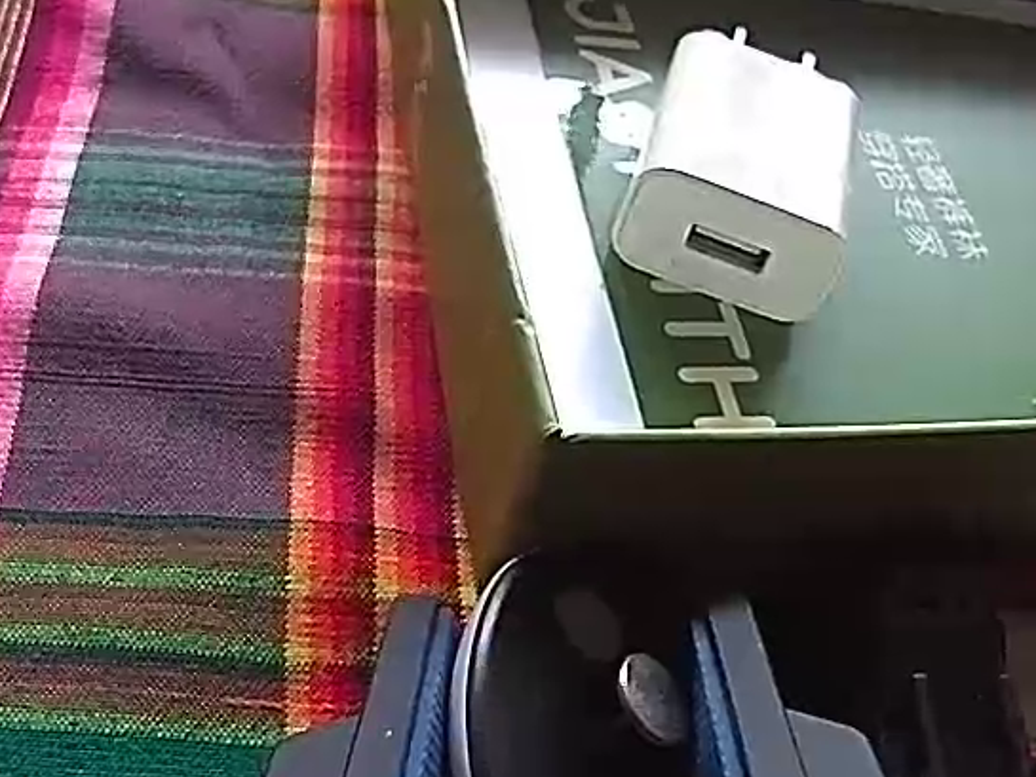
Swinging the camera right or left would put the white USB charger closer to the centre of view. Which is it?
right

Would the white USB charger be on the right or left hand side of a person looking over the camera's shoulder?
right

